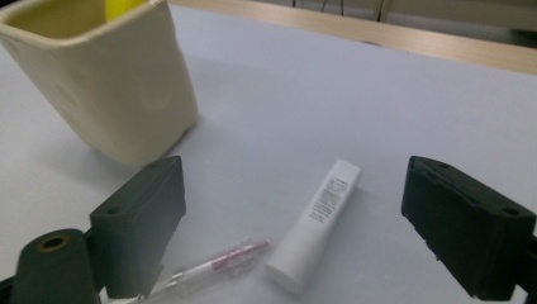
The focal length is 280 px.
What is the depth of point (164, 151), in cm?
21.6
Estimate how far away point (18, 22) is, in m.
0.167
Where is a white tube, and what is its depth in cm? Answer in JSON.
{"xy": [289, 266], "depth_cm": 14.4}
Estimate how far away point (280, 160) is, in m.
0.218
